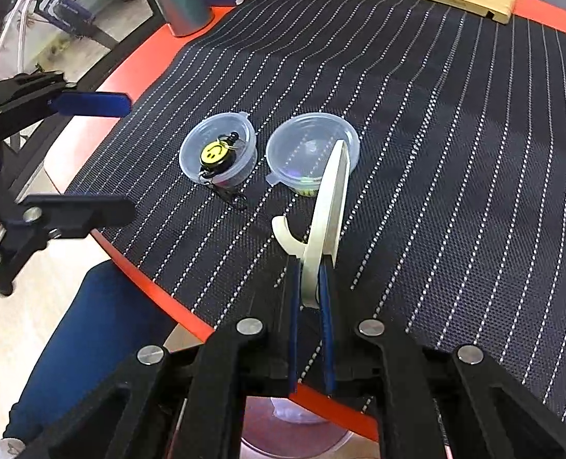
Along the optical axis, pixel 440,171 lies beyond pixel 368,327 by 11.1 cm.
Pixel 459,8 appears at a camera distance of 26.2 cm.
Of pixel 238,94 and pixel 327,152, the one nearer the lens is pixel 327,152.
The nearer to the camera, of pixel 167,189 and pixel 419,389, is pixel 419,389.
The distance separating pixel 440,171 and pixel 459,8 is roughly 24.6 cm.
